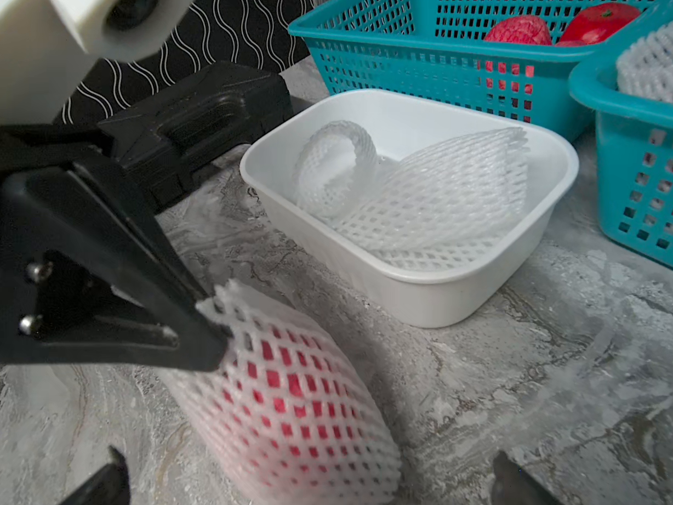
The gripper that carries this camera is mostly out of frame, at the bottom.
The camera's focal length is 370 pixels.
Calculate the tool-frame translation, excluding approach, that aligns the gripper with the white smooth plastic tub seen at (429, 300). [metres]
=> right: 0.066 m, down: 0.020 m
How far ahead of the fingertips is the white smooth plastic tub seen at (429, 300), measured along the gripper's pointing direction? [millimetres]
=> 125 mm
